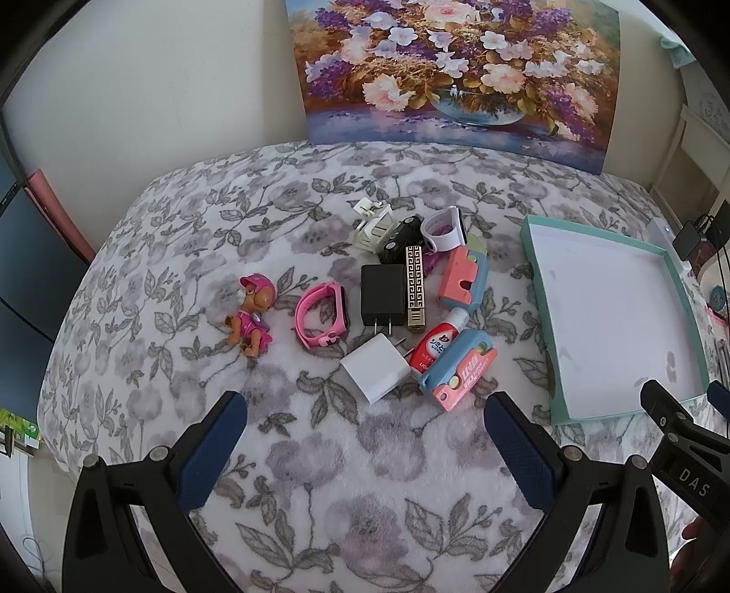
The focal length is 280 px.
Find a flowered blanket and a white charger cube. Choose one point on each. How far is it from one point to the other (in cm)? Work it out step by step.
Flowered blanket: pixel (320, 479), depth ≈ 19.7 cm
White charger cube: pixel (375, 374), depth ≈ 21.2 cm
Offset across the image ≈ 9.9 cm
Depth offset = 21.2 - 19.7 = 1.5 cm
Straight-line distance = sqrt(offset across the image^2 + depth offset^2) = sqrt(9.9^2 + 1.5^2) = 10.0 cm
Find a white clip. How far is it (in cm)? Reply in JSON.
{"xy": [372, 226], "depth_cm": 28.8}
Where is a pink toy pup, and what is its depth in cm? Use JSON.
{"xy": [251, 315], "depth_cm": 25.2}
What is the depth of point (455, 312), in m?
0.243
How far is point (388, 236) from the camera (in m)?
0.309
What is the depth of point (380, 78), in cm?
34.7
